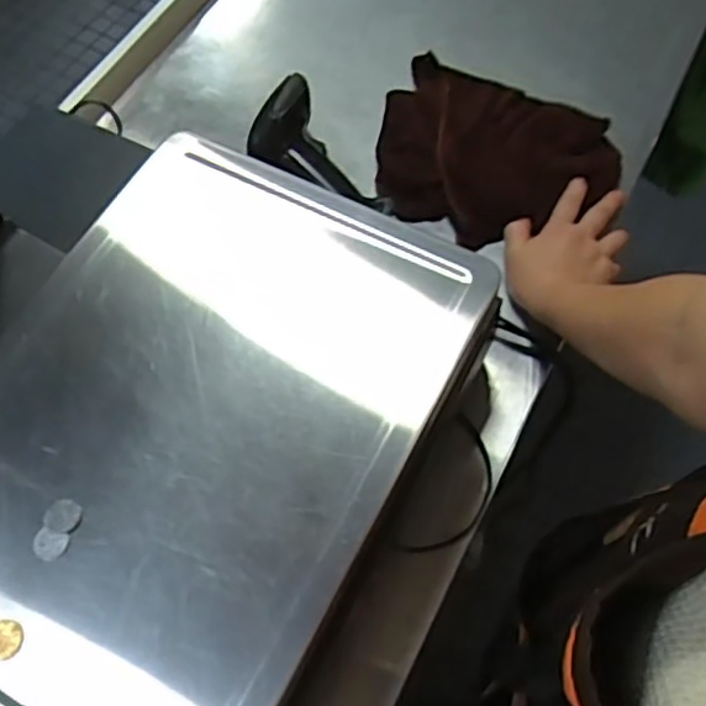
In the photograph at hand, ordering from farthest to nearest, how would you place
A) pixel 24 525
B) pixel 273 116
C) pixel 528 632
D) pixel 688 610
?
pixel 273 116
pixel 528 632
pixel 24 525
pixel 688 610

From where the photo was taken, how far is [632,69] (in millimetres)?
771

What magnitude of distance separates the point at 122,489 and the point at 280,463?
90 mm

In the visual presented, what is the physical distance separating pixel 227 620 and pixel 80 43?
1848 mm

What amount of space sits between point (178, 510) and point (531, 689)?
270 millimetres

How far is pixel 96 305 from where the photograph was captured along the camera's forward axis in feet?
1.52

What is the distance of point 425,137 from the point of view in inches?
26.81

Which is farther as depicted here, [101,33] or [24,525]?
[101,33]

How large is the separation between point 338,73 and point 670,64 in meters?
0.35

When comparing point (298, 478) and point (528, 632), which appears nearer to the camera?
point (298, 478)

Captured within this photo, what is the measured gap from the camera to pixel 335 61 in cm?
75.6

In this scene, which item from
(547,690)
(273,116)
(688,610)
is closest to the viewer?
(688,610)

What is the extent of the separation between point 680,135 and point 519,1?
1.381ft

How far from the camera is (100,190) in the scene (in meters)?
0.63

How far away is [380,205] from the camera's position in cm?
66.2

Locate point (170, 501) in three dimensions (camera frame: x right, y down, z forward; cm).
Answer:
(-10.1, 8.3, 40.7)

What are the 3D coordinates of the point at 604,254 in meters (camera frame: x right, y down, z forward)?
(0.217, -0.085, 0.632)

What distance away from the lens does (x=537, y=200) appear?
0.64 m

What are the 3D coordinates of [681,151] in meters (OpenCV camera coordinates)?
(0.490, -0.301, 1.091)

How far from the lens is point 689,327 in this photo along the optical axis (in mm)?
389

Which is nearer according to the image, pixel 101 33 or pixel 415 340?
pixel 415 340

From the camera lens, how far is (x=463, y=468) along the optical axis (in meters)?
0.58
